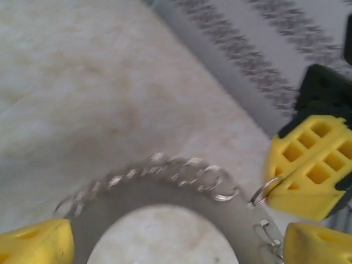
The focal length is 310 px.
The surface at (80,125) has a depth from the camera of 426 mm.
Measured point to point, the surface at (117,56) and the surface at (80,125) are 212 mm apart.
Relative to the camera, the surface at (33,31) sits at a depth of 494 mm.
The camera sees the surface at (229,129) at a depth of 649 mm.
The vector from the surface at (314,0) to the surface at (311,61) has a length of 132 mm.
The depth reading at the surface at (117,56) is 586 mm.
